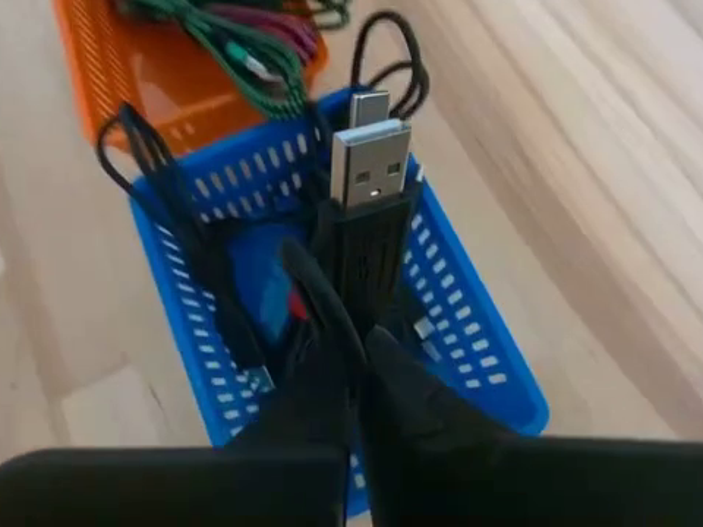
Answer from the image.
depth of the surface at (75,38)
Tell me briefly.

Around 212 mm.

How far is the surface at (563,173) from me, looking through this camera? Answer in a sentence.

Its depth is about 257 mm.

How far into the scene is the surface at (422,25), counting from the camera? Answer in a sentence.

That's 281 mm.

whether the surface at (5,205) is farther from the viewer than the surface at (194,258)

yep

